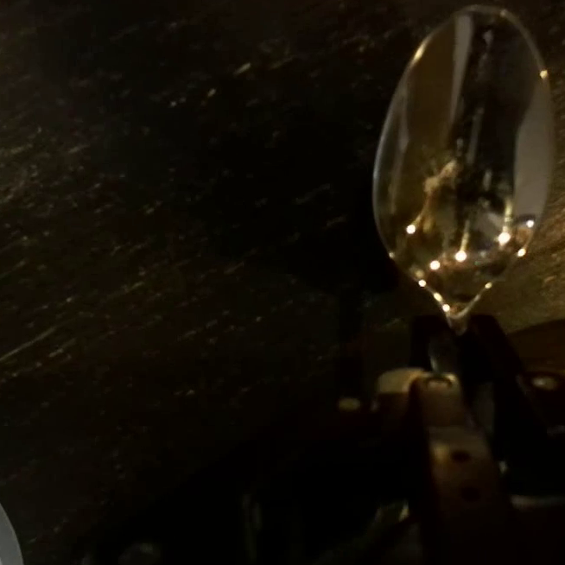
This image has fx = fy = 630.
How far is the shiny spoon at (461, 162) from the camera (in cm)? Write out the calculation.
True size ≈ 4.2 cm
Edge pixels: (378, 145), (550, 180)
Apparent size = √((550 - 378)² + (180 - 145)²) = 176 px
Depth = focal length · true size / apparent size = 630 · 4.2 / 176 = 15.0 cm
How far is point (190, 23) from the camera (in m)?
0.180
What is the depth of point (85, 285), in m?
0.204
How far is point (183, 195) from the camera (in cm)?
19.6
